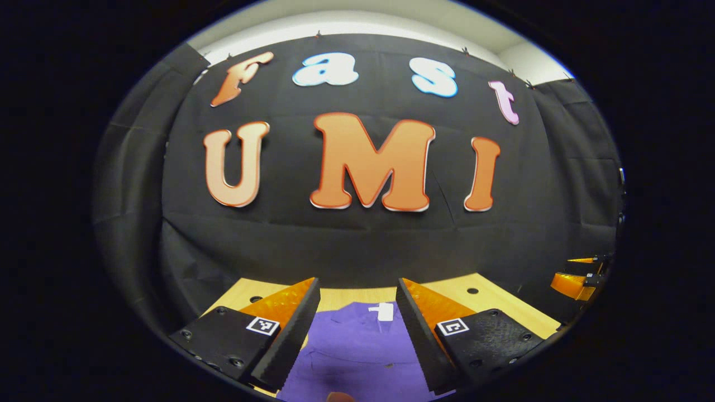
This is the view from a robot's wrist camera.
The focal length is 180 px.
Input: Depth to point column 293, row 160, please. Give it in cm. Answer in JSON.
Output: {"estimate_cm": 50.7}
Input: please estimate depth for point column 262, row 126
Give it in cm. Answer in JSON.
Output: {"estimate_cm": 47.1}
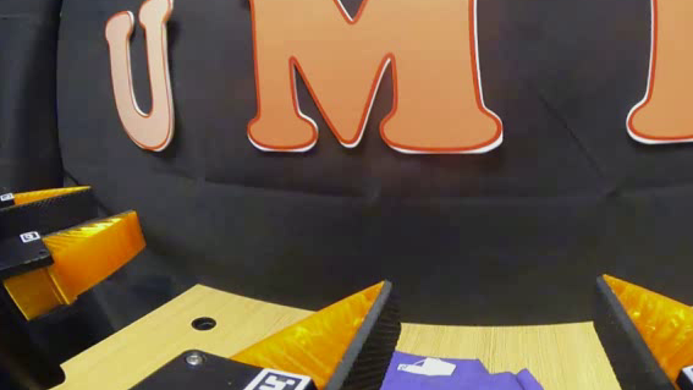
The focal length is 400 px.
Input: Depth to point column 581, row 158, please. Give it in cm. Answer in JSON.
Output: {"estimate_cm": 40.6}
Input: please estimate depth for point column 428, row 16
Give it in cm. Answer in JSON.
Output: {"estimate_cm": 38.3}
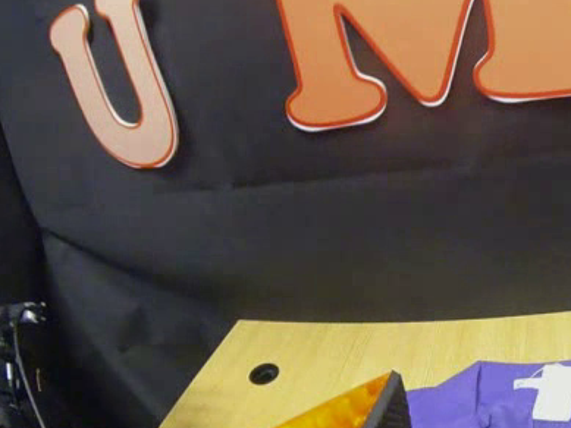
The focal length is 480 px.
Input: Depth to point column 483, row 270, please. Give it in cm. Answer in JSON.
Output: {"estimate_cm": 57.3}
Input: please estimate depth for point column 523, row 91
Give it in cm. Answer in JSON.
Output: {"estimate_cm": 38.0}
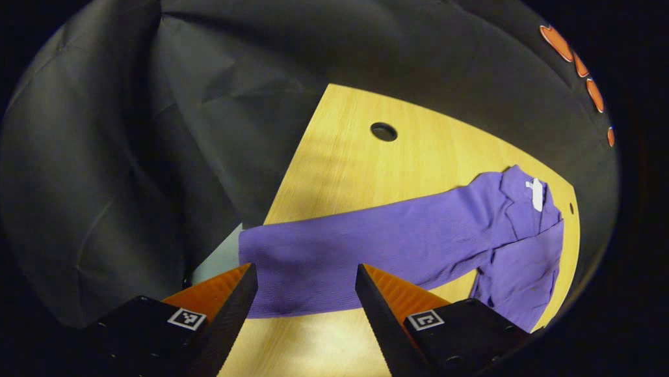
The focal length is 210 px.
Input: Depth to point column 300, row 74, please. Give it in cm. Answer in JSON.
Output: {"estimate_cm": 44.8}
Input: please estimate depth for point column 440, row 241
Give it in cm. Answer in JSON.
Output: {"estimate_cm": 26.2}
